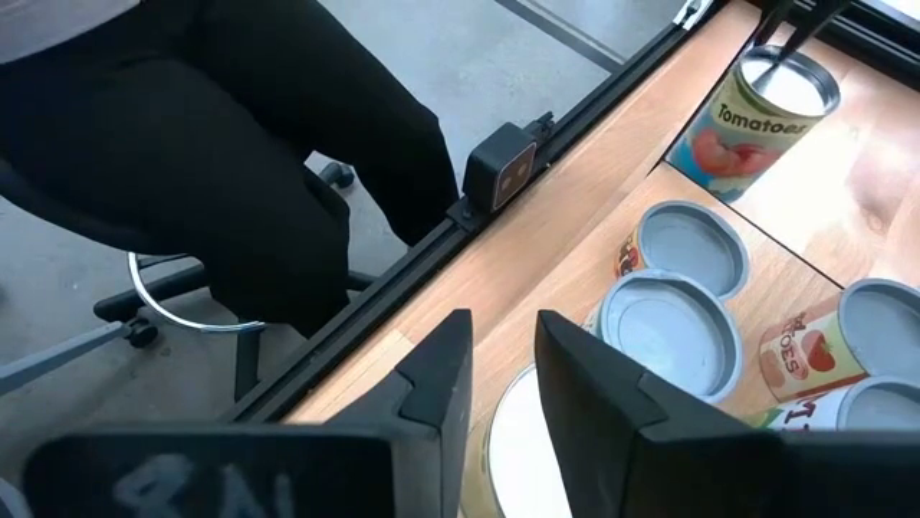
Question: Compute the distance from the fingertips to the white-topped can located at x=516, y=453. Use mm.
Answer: 48 mm

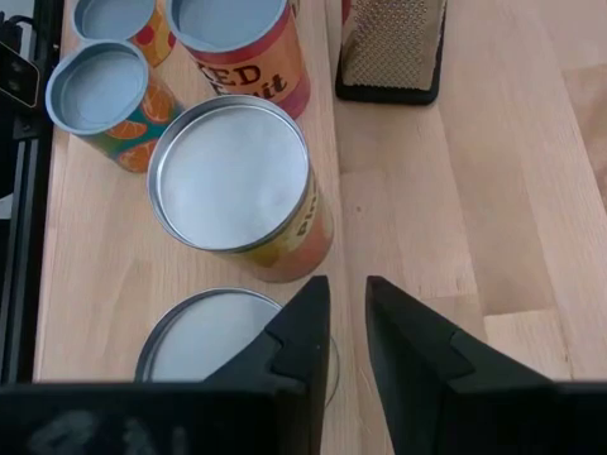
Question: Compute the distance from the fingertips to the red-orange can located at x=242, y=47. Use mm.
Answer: 144 mm

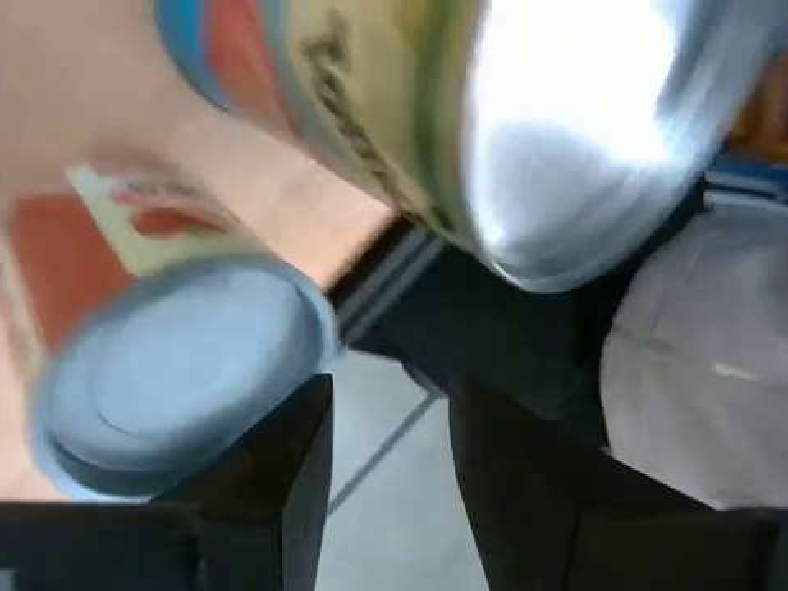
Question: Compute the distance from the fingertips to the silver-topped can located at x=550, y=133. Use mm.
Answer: 61 mm

